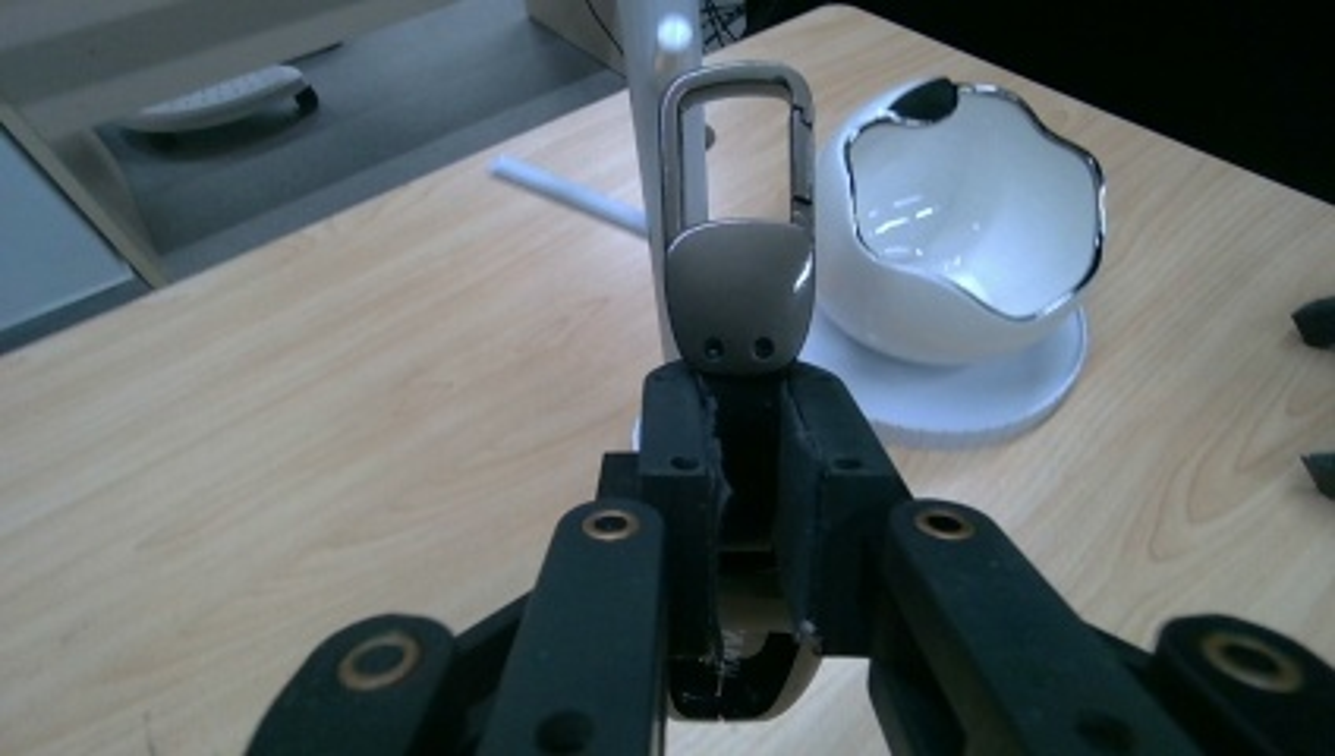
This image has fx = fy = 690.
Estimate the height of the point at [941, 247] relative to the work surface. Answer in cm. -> 3.0 cm.
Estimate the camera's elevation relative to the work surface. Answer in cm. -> 27.6 cm.
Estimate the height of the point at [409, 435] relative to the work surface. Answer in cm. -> 0.0 cm.
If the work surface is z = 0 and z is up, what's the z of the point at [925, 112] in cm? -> 11.5 cm.
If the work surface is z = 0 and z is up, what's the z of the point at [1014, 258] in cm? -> 3.9 cm.
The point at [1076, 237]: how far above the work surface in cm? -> 6.5 cm.
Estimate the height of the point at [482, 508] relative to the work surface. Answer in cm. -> 0.0 cm.
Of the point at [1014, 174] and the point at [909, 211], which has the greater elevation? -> The point at [1014, 174].
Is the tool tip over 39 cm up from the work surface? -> No.
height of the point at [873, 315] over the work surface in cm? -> 6.3 cm.
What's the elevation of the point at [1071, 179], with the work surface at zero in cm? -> 7.9 cm.
